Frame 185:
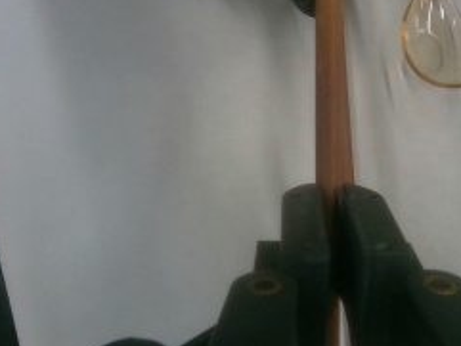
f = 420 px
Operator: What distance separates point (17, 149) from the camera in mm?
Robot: 164 millimetres
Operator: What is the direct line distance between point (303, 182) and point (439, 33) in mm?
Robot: 76 millimetres
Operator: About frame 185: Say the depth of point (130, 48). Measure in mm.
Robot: 161 millimetres
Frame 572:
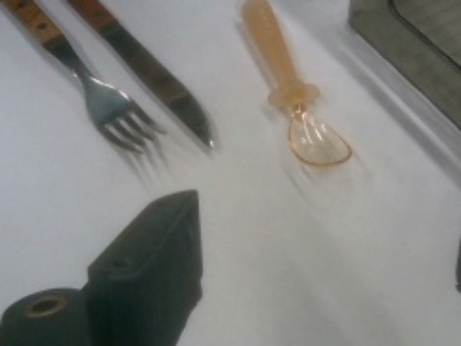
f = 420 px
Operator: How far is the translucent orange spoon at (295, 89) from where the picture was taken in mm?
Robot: 214 millimetres
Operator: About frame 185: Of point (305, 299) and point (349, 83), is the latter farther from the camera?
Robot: Yep
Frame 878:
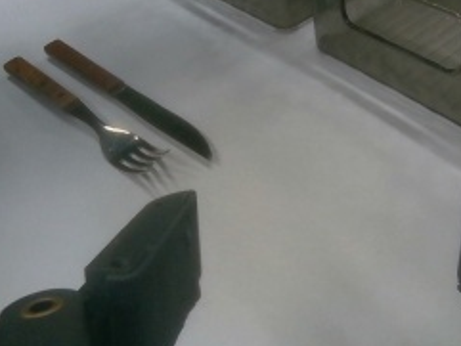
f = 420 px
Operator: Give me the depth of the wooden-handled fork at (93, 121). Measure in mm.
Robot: 287 millimetres
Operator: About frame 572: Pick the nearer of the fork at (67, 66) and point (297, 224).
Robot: Point (297, 224)
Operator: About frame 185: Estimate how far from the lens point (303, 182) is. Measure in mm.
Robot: 152 millimetres
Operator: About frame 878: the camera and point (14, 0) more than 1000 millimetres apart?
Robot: Nope
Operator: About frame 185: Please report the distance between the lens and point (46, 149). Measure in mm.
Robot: 163 millimetres
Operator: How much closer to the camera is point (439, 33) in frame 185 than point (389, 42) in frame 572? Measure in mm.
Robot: 72 millimetres
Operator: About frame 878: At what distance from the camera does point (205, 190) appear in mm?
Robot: 227 millimetres
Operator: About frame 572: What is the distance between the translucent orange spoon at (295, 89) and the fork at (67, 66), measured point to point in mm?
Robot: 129 millimetres
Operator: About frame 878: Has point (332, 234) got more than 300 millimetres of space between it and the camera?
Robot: Nope
